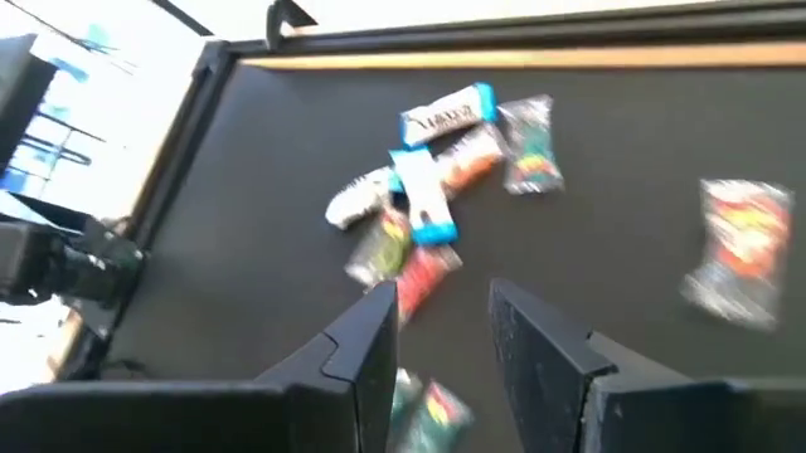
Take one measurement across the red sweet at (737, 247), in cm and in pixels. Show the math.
Actual size: about 8.1 cm
Edge pixels: (727, 319), (748, 180)
Size in pixels = sqrt((748 - 727)^2 + (319 - 180)^2) = 141 px
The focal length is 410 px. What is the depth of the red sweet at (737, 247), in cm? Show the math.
Distance = focal length * actual size / size in pixels = 410 * 8.1 / 141 = 23.6 cm
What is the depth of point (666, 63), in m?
0.280
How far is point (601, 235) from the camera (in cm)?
27.0
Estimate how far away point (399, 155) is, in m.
0.361
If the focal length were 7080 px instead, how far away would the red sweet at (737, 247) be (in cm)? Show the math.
Distance = focal length * actual size / size in pixels = 7080 * 8.1 / 141 = 406.7 cm
